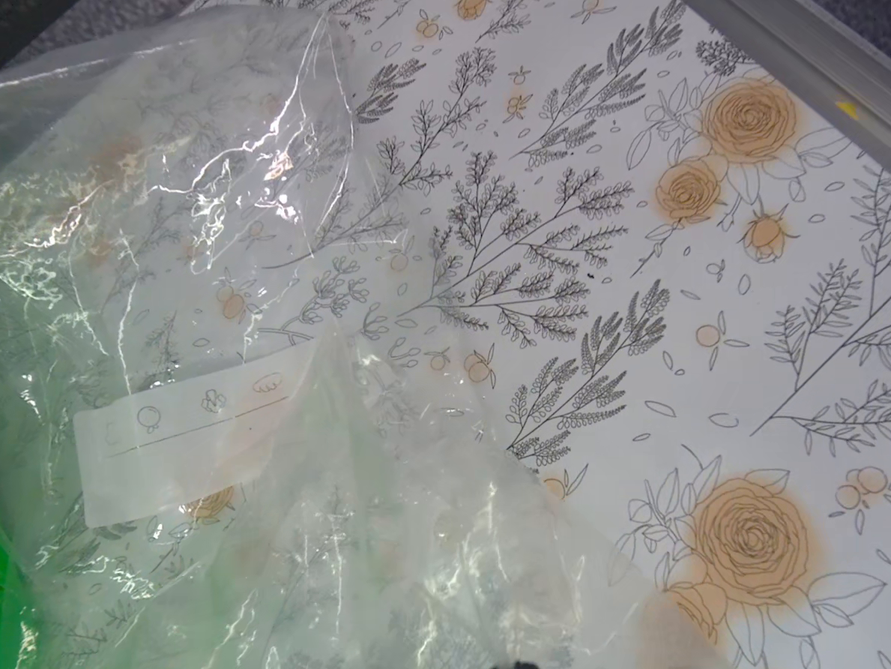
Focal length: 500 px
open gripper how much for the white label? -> about 60mm
